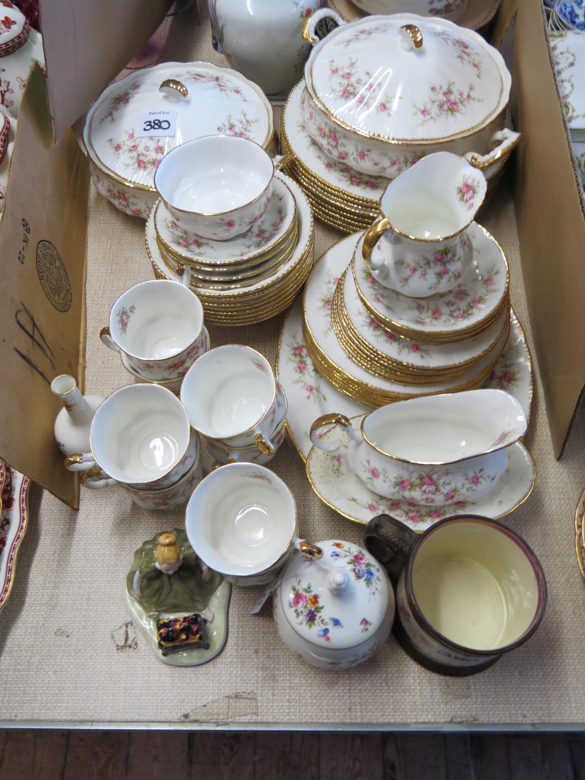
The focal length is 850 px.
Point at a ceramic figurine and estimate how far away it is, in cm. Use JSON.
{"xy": [177, 599], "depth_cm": 74.6}
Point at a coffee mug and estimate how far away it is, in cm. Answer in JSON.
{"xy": [459, 589], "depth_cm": 72.3}
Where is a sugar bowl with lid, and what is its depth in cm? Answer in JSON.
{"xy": [334, 606], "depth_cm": 66.6}
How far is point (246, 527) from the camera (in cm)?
75.1
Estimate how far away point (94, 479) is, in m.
0.766
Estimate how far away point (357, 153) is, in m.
0.825
